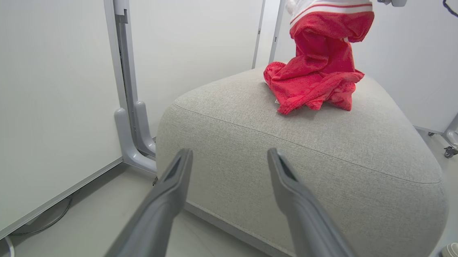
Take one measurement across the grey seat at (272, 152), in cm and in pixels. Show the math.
Physical span ≈ 51.6 cm
Opposite edges: (161, 119), (447, 205)
Span in pixels = √((447 - 161)² + (205 - 119)²) = 299 px
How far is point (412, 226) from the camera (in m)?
0.265
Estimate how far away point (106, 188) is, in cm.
62.8
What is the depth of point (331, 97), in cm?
38.3
